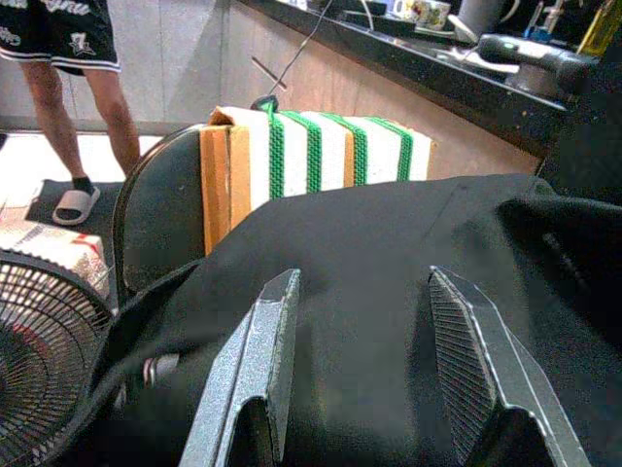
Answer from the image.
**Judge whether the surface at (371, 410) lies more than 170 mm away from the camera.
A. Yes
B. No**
B

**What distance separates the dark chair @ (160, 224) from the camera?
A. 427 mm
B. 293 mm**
A

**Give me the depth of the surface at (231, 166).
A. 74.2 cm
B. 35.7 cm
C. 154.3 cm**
B

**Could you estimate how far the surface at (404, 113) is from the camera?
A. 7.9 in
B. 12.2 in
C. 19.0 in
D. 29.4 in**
D

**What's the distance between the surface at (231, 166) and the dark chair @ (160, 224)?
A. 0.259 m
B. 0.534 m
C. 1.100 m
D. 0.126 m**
D

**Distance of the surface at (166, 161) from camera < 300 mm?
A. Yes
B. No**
B

